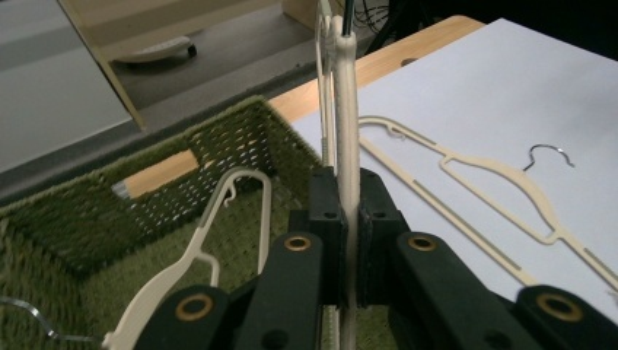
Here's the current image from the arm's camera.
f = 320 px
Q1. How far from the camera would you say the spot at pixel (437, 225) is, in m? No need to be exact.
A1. ~0.37 m

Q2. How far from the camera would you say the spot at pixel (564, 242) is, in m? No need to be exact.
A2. ~0.34 m

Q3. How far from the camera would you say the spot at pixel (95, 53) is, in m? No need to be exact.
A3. ~1.16 m

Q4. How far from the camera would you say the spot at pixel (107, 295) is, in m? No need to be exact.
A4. ~0.33 m

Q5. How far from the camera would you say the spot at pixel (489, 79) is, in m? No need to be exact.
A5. ~0.54 m

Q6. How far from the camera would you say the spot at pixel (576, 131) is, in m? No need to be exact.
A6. ~0.45 m

